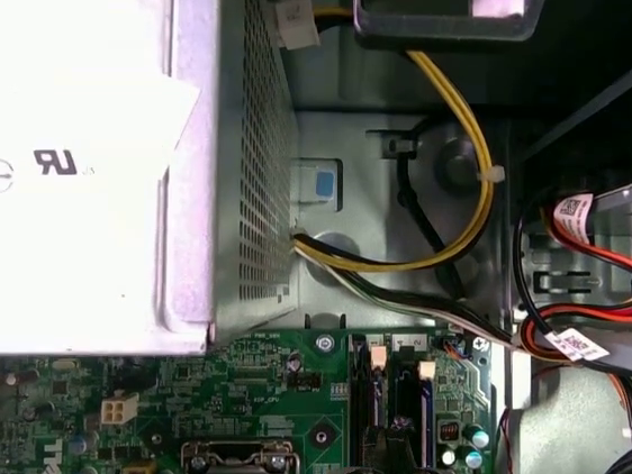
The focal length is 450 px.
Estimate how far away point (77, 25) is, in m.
0.068
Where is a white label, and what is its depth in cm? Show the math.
Pixel: (570, 213)
Opposite edges: (570, 235), (573, 195)
Span in the image = √((573 − 570)² + (235 − 195)²) = 40 px
Actual span ≈ 1.4 cm
Depth = focal length × actual span / span in the image = 450 × 1.4 / 40 = 15.8 cm
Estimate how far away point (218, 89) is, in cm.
7.0
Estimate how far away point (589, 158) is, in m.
0.162
